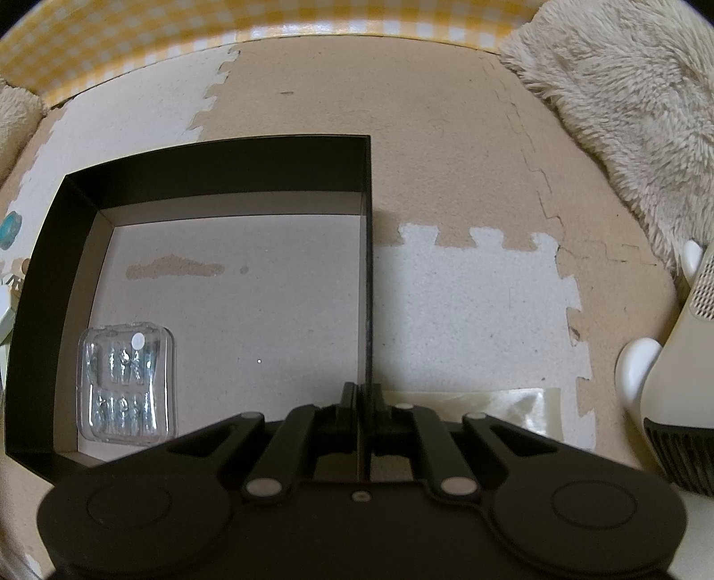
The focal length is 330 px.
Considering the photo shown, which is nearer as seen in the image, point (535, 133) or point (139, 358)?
point (139, 358)

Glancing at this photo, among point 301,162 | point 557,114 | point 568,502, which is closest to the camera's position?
point 568,502

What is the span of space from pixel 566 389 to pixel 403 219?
150 millimetres

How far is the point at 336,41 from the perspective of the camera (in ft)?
0.92

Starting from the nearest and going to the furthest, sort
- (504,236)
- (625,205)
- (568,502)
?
(568,502), (504,236), (625,205)

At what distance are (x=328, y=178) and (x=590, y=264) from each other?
7.63 inches

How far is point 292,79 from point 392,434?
30.9 cm

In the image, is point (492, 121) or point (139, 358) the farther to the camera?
point (492, 121)

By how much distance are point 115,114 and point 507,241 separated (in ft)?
1.35

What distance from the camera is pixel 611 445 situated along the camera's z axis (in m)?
0.16

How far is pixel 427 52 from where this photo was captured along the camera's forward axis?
280 mm

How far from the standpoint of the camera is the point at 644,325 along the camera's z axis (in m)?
0.19

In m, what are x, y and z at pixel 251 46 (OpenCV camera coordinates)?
(-0.131, -0.302, 0.276)

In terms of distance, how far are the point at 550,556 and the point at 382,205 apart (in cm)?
20.4

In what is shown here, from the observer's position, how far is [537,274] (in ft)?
0.65

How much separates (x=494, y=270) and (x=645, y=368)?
0.13 metres

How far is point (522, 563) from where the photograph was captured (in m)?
0.03

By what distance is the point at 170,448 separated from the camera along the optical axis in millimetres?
62

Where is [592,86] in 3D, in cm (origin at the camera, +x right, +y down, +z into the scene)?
(20.4, -19.9, 19.2)

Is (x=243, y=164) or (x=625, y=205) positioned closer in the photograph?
(x=243, y=164)

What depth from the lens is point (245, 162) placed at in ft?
0.50

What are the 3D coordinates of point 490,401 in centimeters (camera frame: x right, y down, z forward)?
(7.0, 5.2, 17.1)

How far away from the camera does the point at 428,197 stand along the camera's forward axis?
21.2cm
